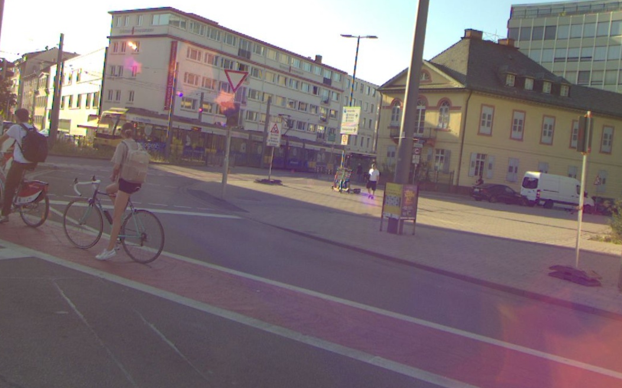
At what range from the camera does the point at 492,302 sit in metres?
8.66

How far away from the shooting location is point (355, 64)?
113ft

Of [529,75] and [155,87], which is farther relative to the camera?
[155,87]

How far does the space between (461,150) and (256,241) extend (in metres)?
43.0

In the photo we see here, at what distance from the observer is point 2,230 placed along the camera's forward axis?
828 cm

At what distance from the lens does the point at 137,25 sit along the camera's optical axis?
218ft

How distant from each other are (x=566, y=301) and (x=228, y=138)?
43249 mm

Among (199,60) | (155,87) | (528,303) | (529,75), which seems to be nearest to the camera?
(528,303)

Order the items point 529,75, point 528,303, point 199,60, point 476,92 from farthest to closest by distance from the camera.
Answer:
point 199,60
point 529,75
point 476,92
point 528,303

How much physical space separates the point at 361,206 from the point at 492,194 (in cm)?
2085

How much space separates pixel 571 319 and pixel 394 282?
2.41 meters

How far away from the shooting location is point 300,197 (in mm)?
25068

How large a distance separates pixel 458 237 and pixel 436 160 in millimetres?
38444

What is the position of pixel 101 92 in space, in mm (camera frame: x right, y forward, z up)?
(-25743, 69390, 11974)

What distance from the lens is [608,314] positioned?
8.91 m

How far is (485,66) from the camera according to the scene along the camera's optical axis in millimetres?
55179

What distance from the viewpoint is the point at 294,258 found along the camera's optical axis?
990cm

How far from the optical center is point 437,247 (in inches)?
528

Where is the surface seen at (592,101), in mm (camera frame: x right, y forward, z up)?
(27271, 58437, 8707)

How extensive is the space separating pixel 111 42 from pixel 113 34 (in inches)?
34.9

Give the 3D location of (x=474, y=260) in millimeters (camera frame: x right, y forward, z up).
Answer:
(3250, 12023, -1277)

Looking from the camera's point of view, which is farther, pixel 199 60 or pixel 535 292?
pixel 199 60

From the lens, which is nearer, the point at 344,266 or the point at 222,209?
the point at 344,266
